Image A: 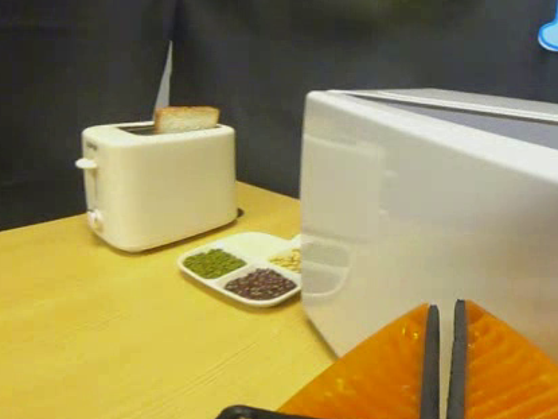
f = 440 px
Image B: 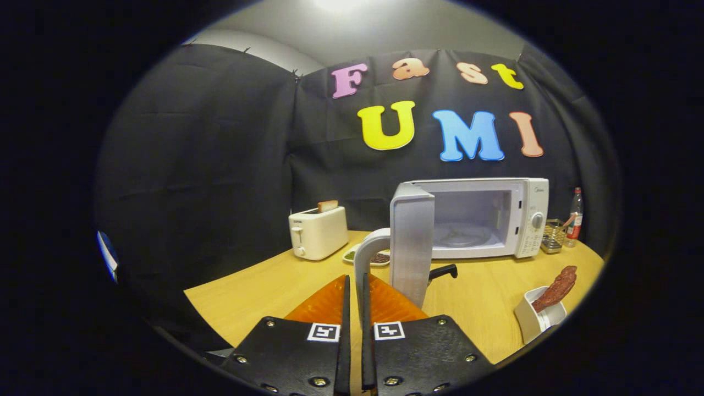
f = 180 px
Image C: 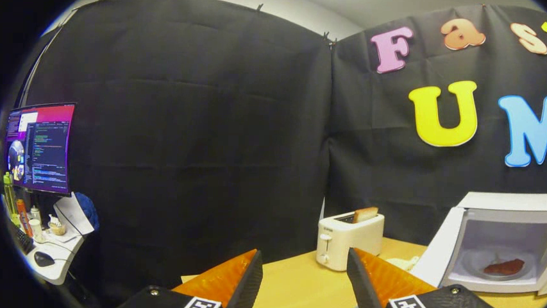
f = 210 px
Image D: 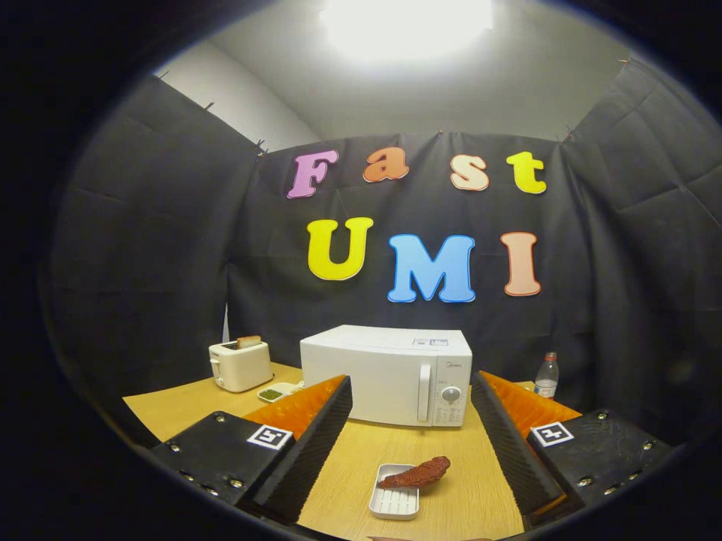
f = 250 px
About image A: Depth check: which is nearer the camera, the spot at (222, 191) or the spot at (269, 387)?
the spot at (269, 387)

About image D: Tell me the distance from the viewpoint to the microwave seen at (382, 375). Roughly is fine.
around 482mm

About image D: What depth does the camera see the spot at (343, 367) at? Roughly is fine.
around 513mm

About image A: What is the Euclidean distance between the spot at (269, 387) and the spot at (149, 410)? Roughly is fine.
around 103mm

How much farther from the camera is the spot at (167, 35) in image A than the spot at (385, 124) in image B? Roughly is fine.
159mm

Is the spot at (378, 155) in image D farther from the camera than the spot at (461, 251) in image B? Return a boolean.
true

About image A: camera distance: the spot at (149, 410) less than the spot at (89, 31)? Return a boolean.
true

